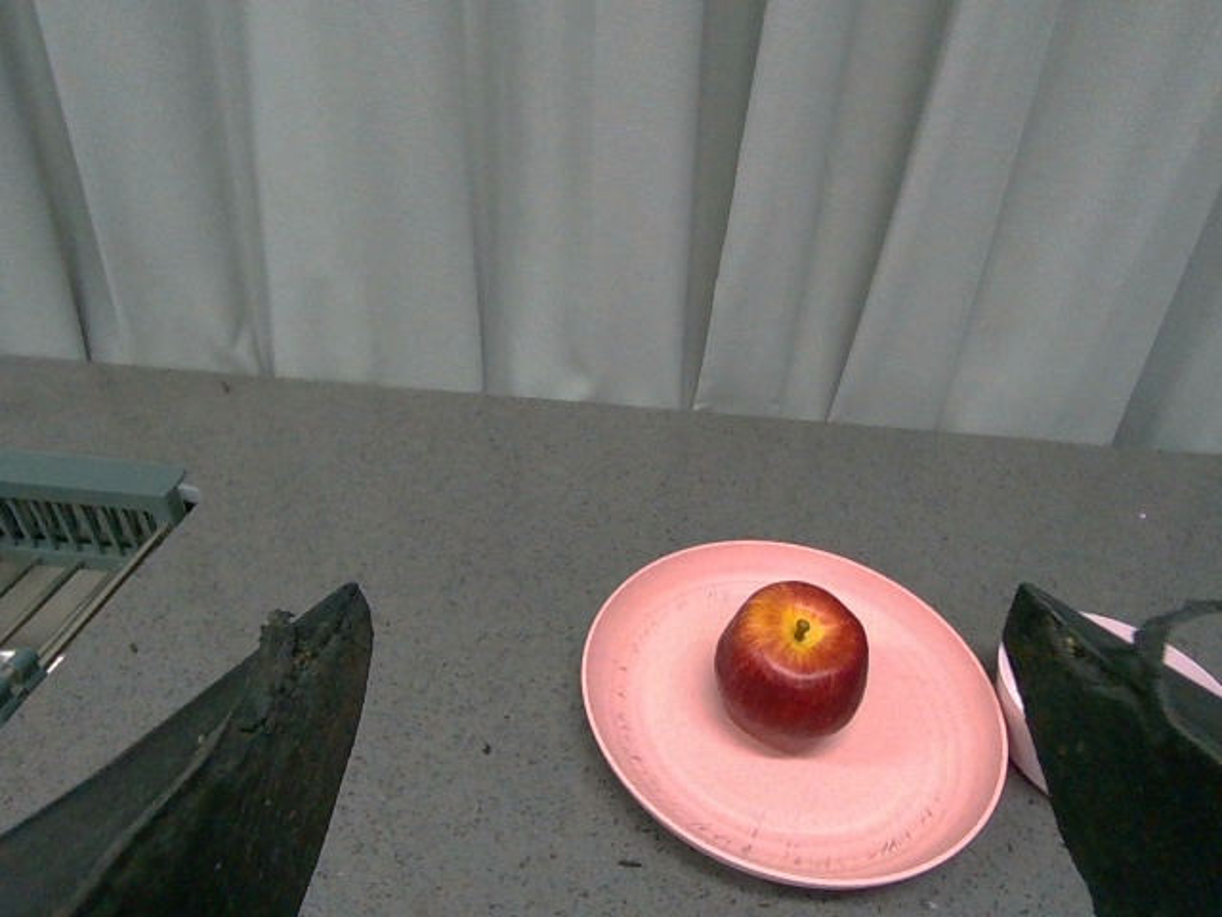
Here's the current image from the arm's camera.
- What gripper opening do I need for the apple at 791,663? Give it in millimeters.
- 73 millimetres
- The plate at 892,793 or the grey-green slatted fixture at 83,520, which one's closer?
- The plate
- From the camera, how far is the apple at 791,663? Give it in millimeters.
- 374 millimetres
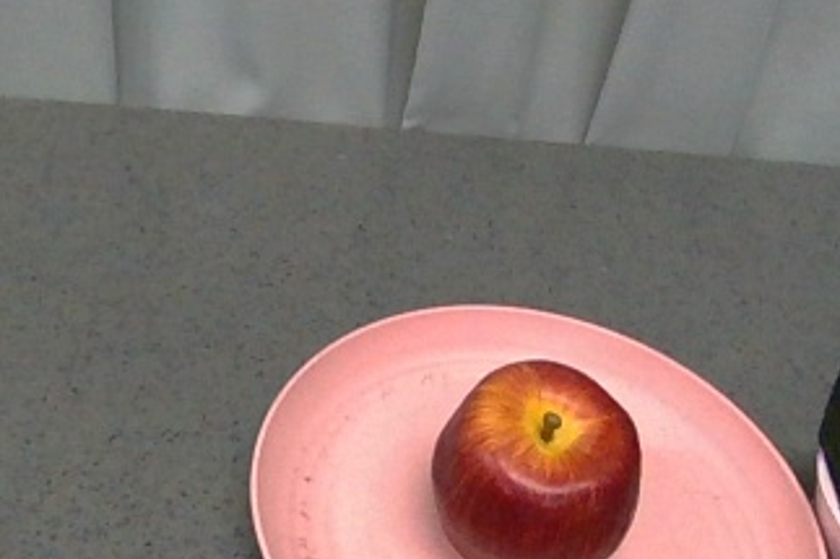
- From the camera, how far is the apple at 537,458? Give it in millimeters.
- 377 millimetres
